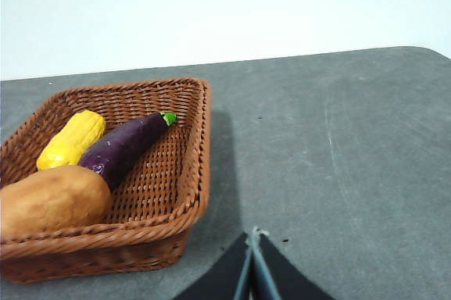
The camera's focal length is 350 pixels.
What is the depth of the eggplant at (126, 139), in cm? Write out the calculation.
Actual span ~ 3.6 cm
Edges: (114, 128), (142, 153)
Apparent span = sqrt((142 - 114)**2 + (153 - 128)**2) = 38 px
Depth = focal length * actual span / apparent span = 350 * 3.6 / 38 = 33.2 cm
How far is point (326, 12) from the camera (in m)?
0.680
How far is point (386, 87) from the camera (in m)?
0.555
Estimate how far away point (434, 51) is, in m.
0.693
